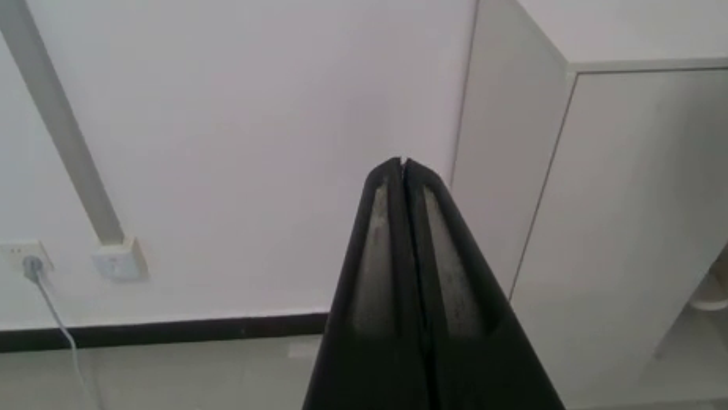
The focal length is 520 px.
Q1. distance from camera to point (330, 130), in millimeters?
A1. 806

Q2. Verify: point (123, 7) has smaller depth from the camera than point (208, 216).
A2. Yes.

Q3. Work out whether point (353, 18) or point (130, 231) is the more distant one.
A3. point (130, 231)

Q4. What is the distance between the camera and point (471, 49), in millimeters?
A4. 733

Q5. Could you work out the distance between point (208, 216) and point (123, 7), in millimeters?
A5. 373

Q6. Point (471, 49) to point (353, 18), how far, in millimeters?
A6. 174

Q7. How far is point (330, 130) away from point (101, 182), in millimeters?
A7. 381

